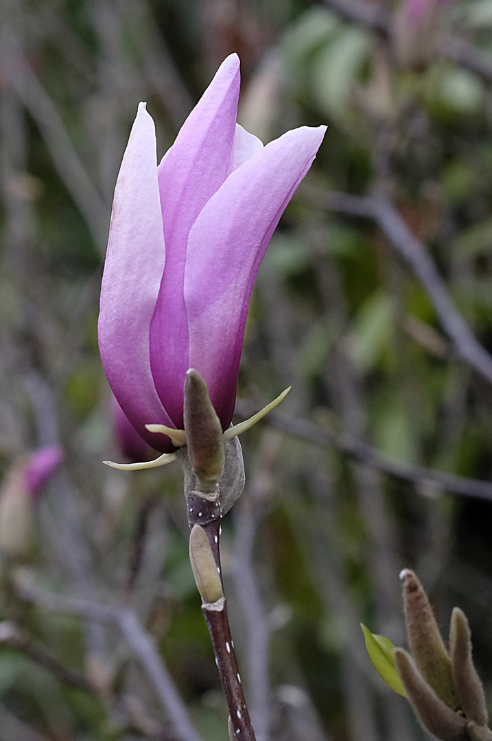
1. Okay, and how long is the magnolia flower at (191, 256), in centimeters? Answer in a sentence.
Measured along its longest side, the magnolia flower at (191, 256) is about 8.1 centimeters.
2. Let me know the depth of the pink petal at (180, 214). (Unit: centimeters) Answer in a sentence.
Measured from the camera, the pink petal at (180, 214) is 23.0 centimeters away.
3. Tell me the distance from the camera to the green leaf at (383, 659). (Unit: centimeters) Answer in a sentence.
The green leaf at (383, 659) lies at roughly 22.9 centimeters from the camera.
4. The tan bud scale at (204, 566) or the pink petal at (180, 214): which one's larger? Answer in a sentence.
The larger object between the tan bud scale at (204, 566) and the pink petal at (180, 214) turns out to be the pink petal.
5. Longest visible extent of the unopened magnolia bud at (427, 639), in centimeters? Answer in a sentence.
Judging from the image, the unopened magnolia bud at (427, 639) is about 2.8 centimeters long.
